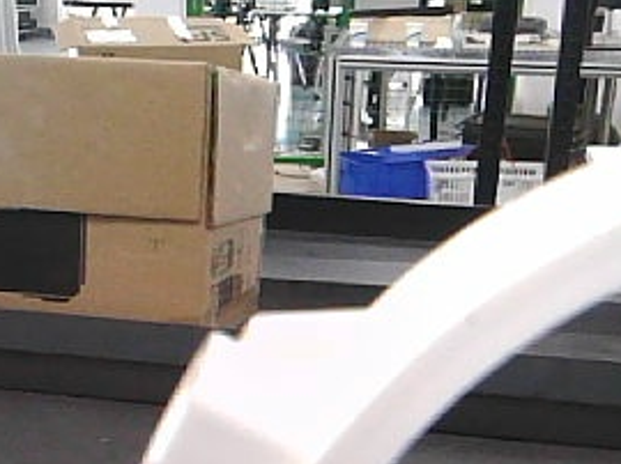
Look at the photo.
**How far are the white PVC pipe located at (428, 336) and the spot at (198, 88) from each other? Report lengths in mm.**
843 mm

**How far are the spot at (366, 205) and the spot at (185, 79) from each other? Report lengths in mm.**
615 mm

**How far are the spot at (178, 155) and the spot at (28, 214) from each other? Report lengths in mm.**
141 mm

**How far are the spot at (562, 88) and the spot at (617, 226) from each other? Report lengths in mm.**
1731 mm

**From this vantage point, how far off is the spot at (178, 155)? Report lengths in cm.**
92.2 cm

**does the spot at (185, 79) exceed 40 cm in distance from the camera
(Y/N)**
Y

